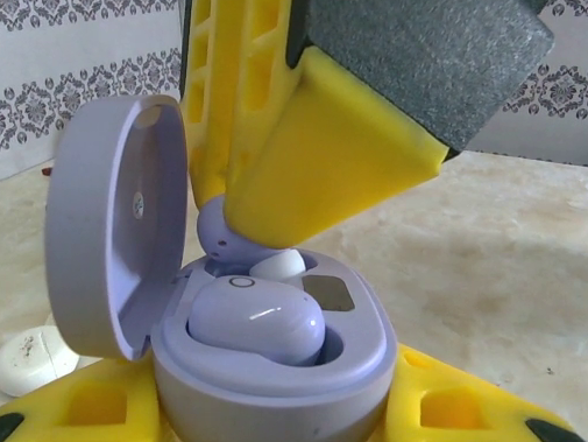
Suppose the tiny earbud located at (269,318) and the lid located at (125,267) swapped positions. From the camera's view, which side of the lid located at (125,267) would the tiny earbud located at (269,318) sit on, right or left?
left
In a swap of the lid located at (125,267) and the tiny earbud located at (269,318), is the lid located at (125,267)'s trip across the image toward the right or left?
right
